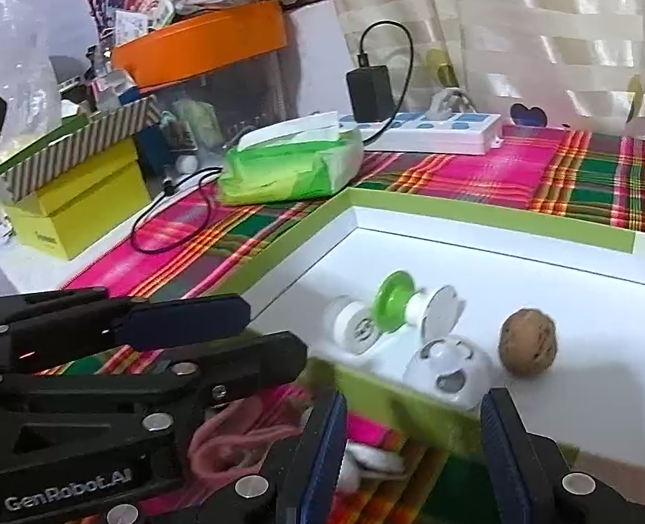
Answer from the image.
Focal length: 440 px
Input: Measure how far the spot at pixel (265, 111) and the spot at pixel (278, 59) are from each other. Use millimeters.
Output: 100 millimeters
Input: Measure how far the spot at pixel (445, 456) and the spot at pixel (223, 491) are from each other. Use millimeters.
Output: 118 millimeters
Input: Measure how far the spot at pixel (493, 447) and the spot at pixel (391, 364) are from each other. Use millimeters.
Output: 125 millimeters
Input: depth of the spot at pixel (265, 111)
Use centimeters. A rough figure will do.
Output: 66 centimeters
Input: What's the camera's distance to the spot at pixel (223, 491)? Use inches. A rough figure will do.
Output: 3 inches
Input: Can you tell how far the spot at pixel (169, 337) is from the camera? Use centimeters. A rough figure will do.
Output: 17 centimeters
